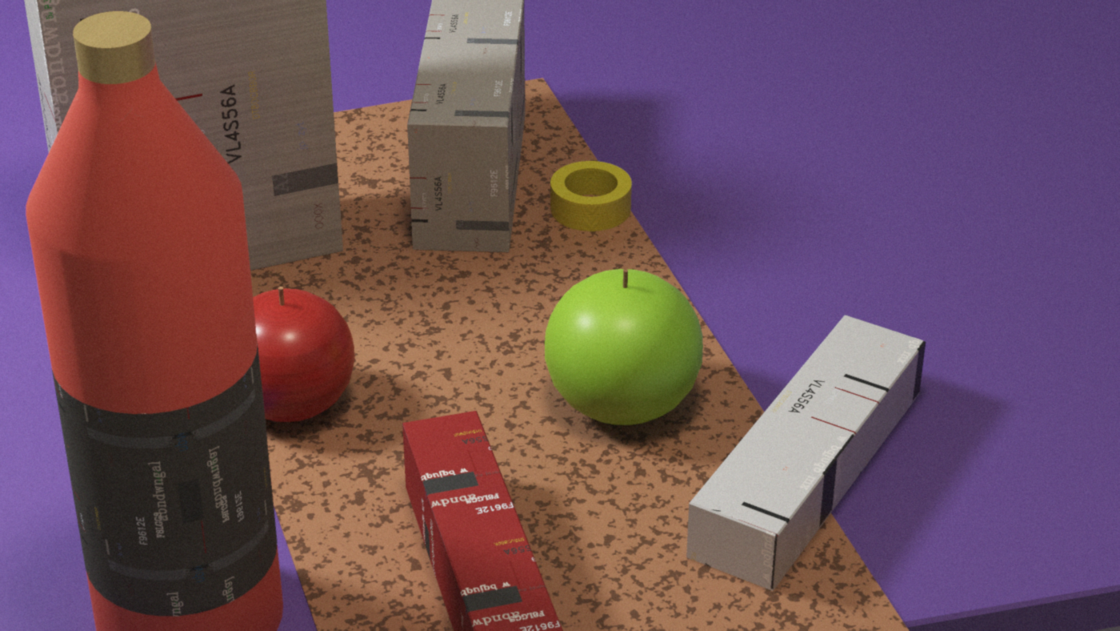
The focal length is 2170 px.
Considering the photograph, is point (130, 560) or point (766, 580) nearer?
point (130, 560)

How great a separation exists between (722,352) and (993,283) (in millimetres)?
175

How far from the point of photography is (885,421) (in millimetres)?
1121

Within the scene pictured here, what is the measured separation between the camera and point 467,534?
3.303 ft

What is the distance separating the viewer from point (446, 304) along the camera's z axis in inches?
48.41

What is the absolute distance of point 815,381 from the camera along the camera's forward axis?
1.114 meters

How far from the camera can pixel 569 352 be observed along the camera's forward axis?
1.104 meters

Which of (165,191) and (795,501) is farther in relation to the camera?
(795,501)

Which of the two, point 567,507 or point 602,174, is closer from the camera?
point 567,507

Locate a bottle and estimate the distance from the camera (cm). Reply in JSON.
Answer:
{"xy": [154, 351], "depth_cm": 88.5}

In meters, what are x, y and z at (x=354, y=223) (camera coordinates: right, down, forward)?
(-0.123, -0.055, 1.298)

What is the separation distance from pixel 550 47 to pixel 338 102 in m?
0.157

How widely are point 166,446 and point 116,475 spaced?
0.029 m

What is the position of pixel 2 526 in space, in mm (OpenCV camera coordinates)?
(-277, 105, 1078)

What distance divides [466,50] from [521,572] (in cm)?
41.2

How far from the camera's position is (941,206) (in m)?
1.316

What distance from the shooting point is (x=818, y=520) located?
106.9 centimetres

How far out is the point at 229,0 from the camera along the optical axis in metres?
1.155
